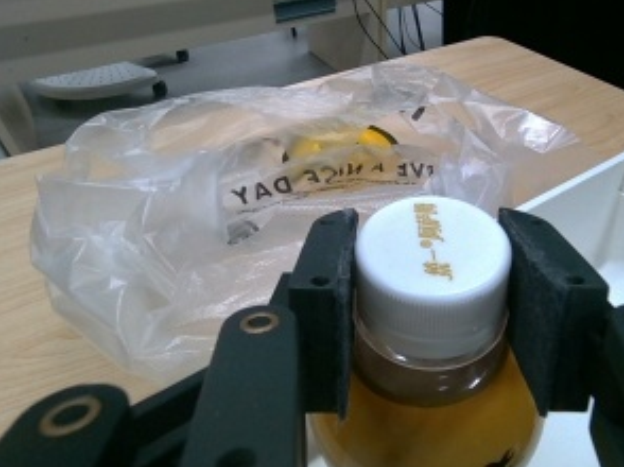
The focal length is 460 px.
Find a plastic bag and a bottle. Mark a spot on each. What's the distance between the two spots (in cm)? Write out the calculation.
Plastic bag: at (187, 194), depth ≈ 24.9 cm
Bottle: at (444, 417), depth ≈ 8.0 cm
Difference in the image plane ≈ 12.6 cm
Depth difference = 24.9 − 8.0 = 16.9 cm
Total distance = √(difference in the image plane² + depth difference²) = √(12.6² + 16.9²) = 21.1 cm
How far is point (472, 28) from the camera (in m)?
1.430
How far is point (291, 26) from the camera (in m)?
1.478
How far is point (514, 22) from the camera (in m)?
1.491
